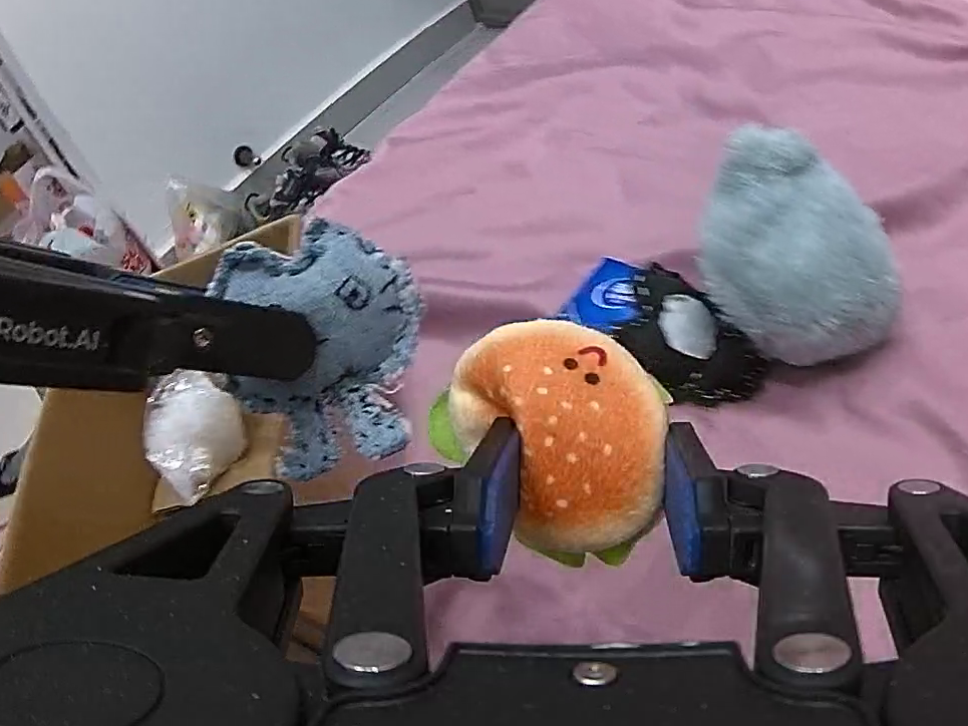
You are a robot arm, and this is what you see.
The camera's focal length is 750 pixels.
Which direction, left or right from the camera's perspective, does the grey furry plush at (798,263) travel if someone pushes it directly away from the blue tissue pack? right
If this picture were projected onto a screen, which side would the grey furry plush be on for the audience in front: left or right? right
